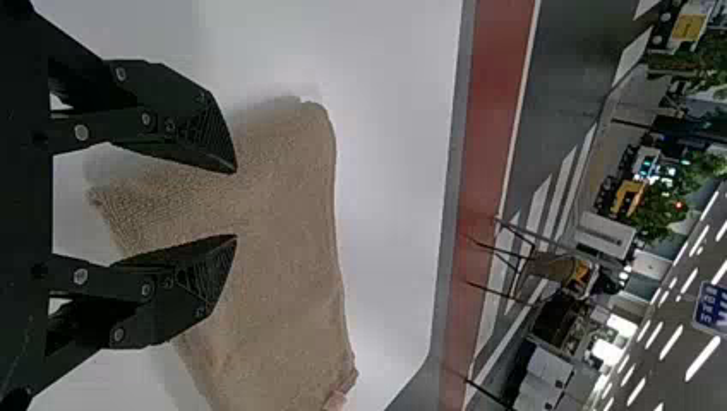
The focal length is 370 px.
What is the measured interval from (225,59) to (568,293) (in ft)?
30.757

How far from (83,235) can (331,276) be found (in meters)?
0.219

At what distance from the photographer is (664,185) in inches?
366.65

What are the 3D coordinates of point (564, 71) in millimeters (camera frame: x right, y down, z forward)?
(2002, -1325, 3664)

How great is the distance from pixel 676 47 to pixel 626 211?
3321 mm

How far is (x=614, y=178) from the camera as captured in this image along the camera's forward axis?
8.661 m

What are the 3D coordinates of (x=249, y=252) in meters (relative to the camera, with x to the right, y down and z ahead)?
(-0.091, 0.039, 0.296)

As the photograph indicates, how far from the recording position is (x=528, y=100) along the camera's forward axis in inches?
124.27

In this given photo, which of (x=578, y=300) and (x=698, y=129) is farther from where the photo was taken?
(x=578, y=300)

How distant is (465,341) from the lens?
4.436 m

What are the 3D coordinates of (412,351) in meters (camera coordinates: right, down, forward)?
(0.093, 0.282, 0.706)

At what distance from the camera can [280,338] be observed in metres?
0.362

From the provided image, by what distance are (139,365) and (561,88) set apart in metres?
4.323

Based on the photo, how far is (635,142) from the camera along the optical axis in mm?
9767

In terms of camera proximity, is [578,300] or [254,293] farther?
[578,300]

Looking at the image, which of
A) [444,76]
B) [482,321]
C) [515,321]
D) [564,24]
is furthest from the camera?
[515,321]

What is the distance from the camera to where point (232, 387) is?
324 millimetres

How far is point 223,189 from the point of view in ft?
0.848

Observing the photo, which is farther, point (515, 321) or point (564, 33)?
point (515, 321)

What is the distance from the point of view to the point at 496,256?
3.951 m

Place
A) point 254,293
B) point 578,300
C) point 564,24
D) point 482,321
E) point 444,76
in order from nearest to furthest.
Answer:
1. point 254,293
2. point 444,76
3. point 564,24
4. point 482,321
5. point 578,300

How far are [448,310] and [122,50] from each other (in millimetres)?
3571

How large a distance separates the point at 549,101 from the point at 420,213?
370.6 centimetres
